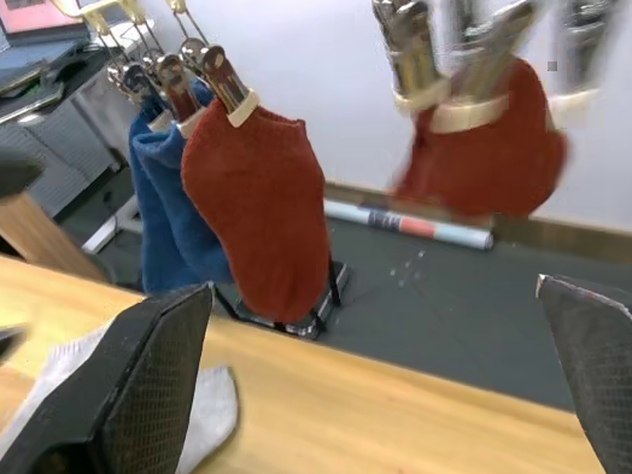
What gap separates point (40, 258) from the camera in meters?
0.557

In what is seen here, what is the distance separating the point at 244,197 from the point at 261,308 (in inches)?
3.78

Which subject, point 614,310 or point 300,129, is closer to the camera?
point 614,310

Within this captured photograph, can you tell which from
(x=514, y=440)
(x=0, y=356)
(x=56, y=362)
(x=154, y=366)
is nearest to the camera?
(x=154, y=366)

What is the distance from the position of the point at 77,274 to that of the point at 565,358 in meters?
0.604

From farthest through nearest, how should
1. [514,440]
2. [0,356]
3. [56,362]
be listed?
[56,362] → [514,440] → [0,356]

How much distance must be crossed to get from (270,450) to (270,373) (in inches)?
2.31

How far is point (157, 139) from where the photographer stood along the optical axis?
0.971ft

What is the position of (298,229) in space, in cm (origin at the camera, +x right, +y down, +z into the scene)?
(-1.2, -0.5, 32.9)

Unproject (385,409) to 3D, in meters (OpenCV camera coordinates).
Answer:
(0.047, 0.117, 0.315)

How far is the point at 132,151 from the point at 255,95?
0.309 feet

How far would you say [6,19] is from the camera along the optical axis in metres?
1.299

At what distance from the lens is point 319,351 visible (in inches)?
14.27

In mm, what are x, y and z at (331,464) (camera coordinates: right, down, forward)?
(10, 146, 298)

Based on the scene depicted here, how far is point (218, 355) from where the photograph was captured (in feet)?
1.249

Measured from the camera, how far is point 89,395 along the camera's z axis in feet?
0.207

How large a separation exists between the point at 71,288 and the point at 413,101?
1.447ft

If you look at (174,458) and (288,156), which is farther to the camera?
(288,156)

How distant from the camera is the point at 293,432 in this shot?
0.320 meters

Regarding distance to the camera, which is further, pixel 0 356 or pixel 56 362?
pixel 56 362

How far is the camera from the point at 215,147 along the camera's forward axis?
0.274 m

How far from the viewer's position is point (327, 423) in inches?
12.53

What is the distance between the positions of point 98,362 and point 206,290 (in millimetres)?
36
